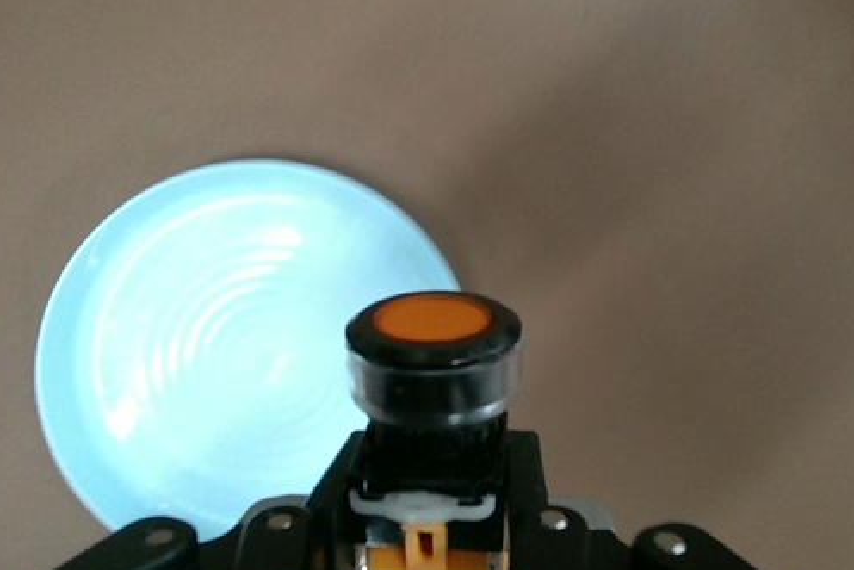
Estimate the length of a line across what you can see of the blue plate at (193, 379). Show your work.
Physical span ~ 17.9 cm
Edge pixels: (83, 501), (350, 181)
Span in the image = sqrt((350 - 83)**2 + (501 - 181)**2) = 417 px
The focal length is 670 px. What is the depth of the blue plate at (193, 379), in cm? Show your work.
Distance = focal length * physical span / span in the image = 670 * 17.9 / 417 = 28.8 cm
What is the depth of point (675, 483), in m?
0.345
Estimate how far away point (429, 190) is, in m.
0.314
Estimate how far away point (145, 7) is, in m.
0.290
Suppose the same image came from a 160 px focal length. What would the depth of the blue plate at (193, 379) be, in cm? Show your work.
Distance = focal length * physical span / span in the image = 160 * 17.9 / 417 = 6.9 cm
